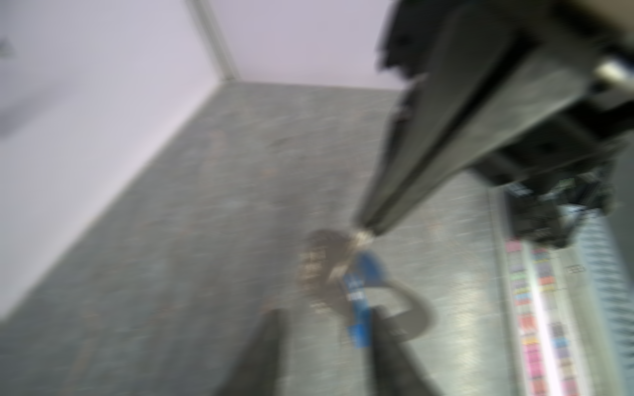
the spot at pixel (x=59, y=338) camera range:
32 centimetres.
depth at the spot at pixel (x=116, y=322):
33 centimetres.
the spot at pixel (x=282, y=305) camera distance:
31 centimetres.
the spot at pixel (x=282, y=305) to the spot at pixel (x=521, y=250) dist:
34 centimetres.
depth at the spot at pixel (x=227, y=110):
60 centimetres.
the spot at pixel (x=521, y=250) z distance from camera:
31 centimetres.
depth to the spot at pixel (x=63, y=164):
42 centimetres.
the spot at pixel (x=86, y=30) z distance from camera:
42 centimetres.
